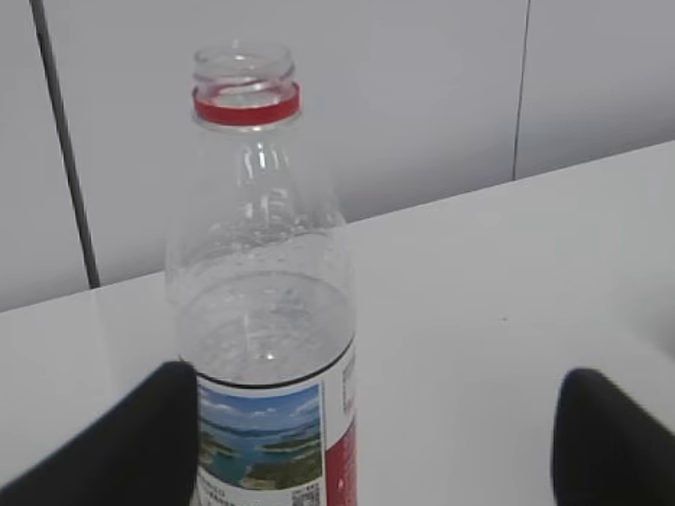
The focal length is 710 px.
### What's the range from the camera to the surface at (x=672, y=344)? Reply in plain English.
The estimated depth of the surface at (x=672, y=344) from the camera is 43.8 cm.

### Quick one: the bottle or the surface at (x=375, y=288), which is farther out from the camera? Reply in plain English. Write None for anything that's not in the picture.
Given the surface at (x=375, y=288) and the bottle, the farther one from the lens is the surface at (x=375, y=288).

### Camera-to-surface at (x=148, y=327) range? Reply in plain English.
From where the picture was taken, the surface at (x=148, y=327) is about 47.2 cm away.

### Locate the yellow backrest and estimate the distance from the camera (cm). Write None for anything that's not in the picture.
None

